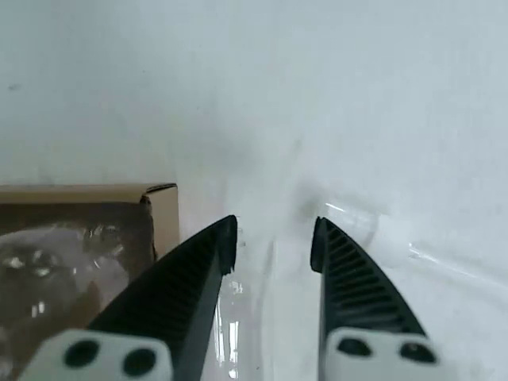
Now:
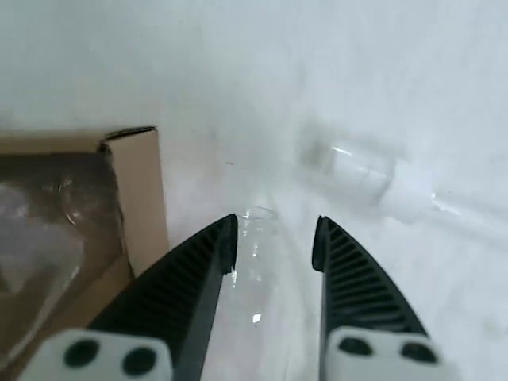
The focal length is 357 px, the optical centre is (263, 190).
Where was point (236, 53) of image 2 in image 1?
[244, 128]
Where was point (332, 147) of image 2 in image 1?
[324, 203]
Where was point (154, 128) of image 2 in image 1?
[175, 185]
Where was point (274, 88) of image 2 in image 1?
[275, 155]
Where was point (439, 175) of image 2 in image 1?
[415, 227]
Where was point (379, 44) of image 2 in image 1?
[359, 121]
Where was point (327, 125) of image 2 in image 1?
[319, 185]
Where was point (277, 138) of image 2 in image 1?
[278, 196]
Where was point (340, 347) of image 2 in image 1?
on the gripper
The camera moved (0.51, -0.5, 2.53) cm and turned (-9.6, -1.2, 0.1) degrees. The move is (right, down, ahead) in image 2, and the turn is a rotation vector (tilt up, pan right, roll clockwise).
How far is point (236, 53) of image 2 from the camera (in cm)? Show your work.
Match in image 1: (244, 128)
Lens distortion: small
With the camera's turn undone = (244, 128) rotated by (9.6, 1.2, -0.1) degrees = (251, 64)
Parallax in x = 251 - 236 = 15 px
Pixels from centre = 251 - 263 = -12 px
Depth = (focal length * move right - pixels from centre * move ahead) / parallax = (357 * 0.51 - (-12) * 2.53) / 15 = (182.07 - (-30.36)) / 15 = 212.43 / 15 = 14.2 cm
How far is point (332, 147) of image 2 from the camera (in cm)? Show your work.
Match in image 1: (324, 203)
Lens distortion: small
With the camera's turn undone = (324, 203) rotated by (9.6, 1.2, -0.1) degrees = (332, 143)
Parallax in y = 143 - 147 = -4 px, too small to triangulate
Depth by eye ≈ 14.8 cm
